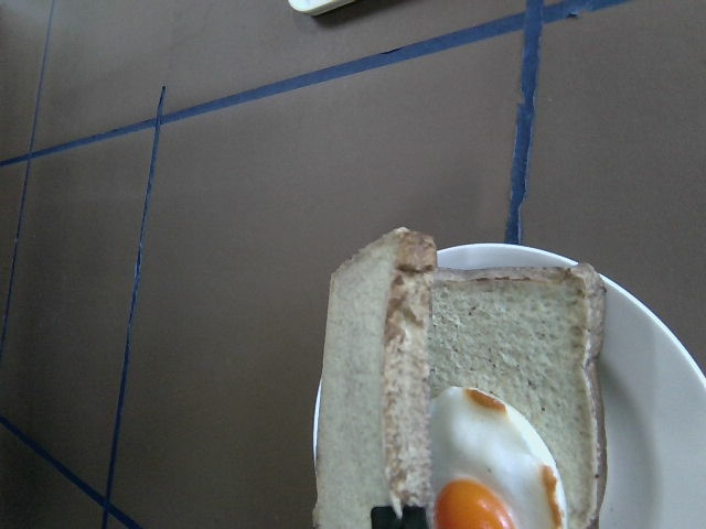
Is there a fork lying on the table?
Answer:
No, there is no fork in view.
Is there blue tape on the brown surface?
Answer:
Yes, there are lines of blue tape on the brown surface.
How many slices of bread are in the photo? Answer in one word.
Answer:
Two
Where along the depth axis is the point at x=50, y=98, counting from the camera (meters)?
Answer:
It's about 0.777 meters away.
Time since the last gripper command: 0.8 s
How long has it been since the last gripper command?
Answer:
It has been 0.8 s since the last gripper command.
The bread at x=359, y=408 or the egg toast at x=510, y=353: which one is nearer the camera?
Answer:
I'd say the bread.
